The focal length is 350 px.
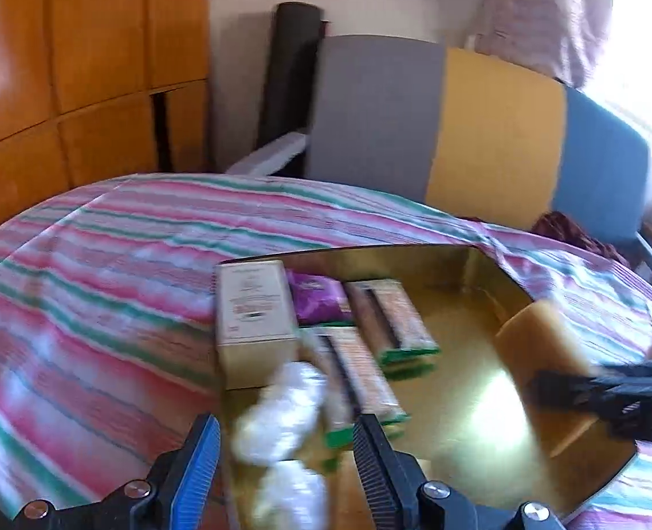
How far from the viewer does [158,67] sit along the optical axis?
94.8 cm

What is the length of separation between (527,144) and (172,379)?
1.048 metres

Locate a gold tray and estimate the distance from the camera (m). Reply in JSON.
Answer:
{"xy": [476, 271], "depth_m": 0.363}

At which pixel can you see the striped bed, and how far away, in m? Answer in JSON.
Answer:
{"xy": [75, 283], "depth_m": 0.340}

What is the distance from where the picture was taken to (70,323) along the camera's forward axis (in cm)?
28.4

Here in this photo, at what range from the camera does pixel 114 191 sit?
0.581 meters

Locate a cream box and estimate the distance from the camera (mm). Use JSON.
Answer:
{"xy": [256, 323], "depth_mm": 234}

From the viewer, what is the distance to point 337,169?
1.050 meters

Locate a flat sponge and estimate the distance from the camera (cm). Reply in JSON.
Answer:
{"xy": [356, 518], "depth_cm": 14.4}

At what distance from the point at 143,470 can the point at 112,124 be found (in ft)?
3.241

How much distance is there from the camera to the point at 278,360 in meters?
0.229

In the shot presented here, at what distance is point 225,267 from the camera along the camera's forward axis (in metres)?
0.288

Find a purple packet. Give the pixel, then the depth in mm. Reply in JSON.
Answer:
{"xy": [319, 300], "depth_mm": 294}

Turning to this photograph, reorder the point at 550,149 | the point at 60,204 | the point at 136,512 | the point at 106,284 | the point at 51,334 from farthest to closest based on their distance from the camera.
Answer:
the point at 550,149 > the point at 60,204 > the point at 106,284 > the point at 51,334 > the point at 136,512

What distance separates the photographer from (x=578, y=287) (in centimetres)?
43.1

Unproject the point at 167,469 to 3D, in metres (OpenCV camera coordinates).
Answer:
(-0.040, 0.051, 0.071)

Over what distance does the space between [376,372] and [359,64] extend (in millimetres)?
980

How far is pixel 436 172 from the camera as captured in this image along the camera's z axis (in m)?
0.970

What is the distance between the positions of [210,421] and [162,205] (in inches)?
19.62

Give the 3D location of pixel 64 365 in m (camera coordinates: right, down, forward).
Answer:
(-0.230, 0.080, 0.239)

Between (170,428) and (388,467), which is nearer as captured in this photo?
(388,467)

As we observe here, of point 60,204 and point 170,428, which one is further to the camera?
point 60,204
